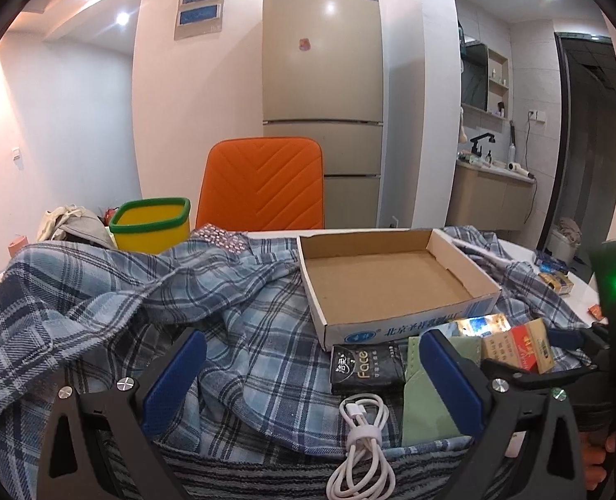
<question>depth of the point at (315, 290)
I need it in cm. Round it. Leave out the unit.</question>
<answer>32</answer>
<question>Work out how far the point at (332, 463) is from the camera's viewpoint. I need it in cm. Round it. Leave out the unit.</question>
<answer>11</answer>
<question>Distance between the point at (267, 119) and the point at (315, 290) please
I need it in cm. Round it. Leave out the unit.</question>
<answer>86</answer>
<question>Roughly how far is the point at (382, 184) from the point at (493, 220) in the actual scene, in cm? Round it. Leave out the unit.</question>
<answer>82</answer>
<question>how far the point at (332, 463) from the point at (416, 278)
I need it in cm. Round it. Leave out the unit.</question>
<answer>29</answer>
